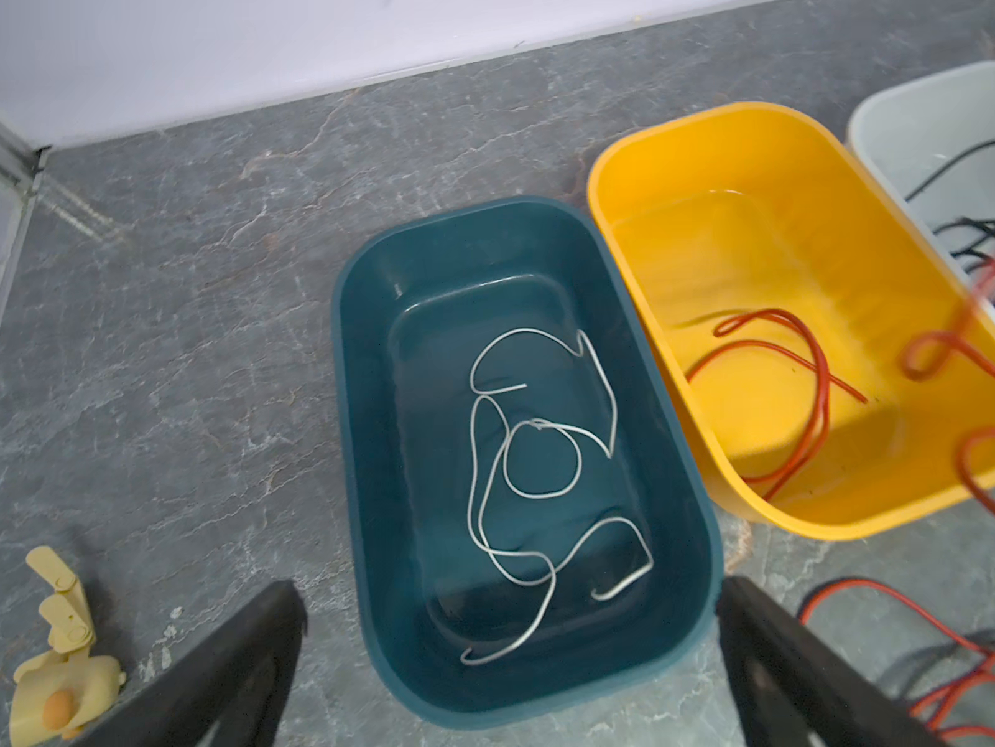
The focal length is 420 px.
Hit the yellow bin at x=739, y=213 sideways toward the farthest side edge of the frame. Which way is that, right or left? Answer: left
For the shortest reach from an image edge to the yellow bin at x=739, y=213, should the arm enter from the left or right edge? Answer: right
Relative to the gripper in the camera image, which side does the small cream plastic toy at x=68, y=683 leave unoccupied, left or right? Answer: right
